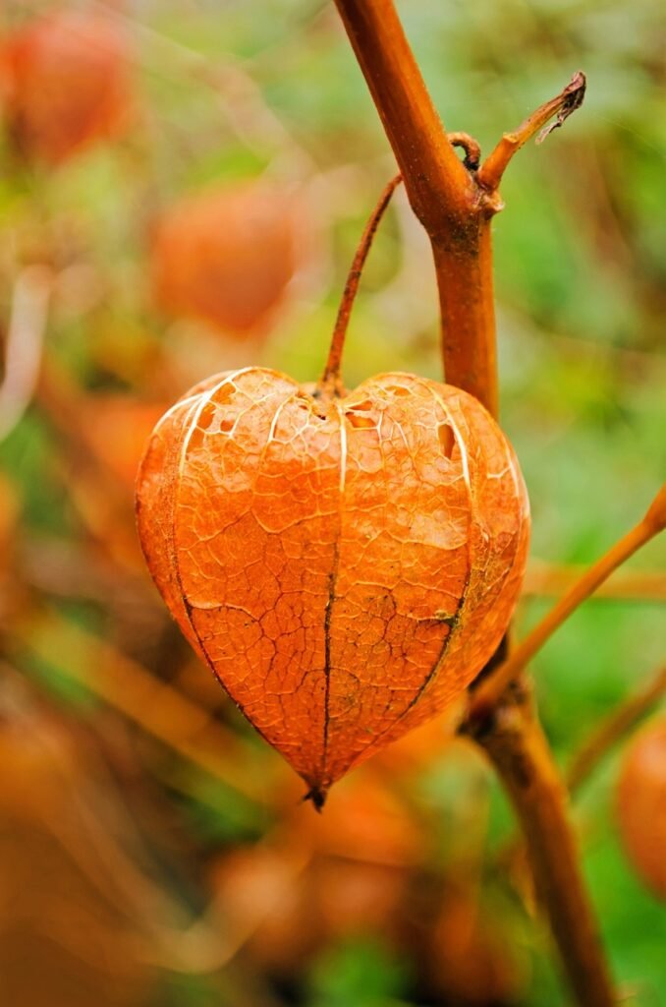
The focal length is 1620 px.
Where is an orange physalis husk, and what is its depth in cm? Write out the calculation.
Pixel: (334, 552)
Edges: (242, 371), (422, 721)
Apparent size = √((422 − 242)² + (721 − 371)²) = 394 px
Physical size ≈ 4.5 cm
Distance = focal length × physical size / apparent size = 1620 × 4.5 / 394 = 18.5 cm
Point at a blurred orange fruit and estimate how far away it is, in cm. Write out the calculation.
Pixel: (231, 257)
Edges: (164, 309), (301, 201)
Apparent size = √((301 − 164)² + (309 − 201)²) = 174 px
Physical size ≈ 5.2 cm
Distance = focal length × physical size / apparent size = 1620 × 5.2 / 174 = 48.4 cm
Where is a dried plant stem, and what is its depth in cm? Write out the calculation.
Pixel: (351, 290)
Edges: (325, 388), (396, 175)
Apparent size = √((396 − 325)² + (388 − 175)²) = 225 px
Physical size ≈ 2.8 cm
Distance = focal length × physical size / apparent size = 1620 × 2.8 / 225 = 20.2 cm
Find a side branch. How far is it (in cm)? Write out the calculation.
Pixel: (530, 129)
Edges: (477, 181), (585, 80)
Apparent size = √((585 − 477)² + (181 − 80)²) = 148 px
Physical size ≈ 1.7 cm
Distance = focal length × physical size / apparent size = 1620 × 1.7 / 148 = 18.6 cm
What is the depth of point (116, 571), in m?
0.493
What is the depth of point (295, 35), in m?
0.591
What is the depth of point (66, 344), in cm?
61.7
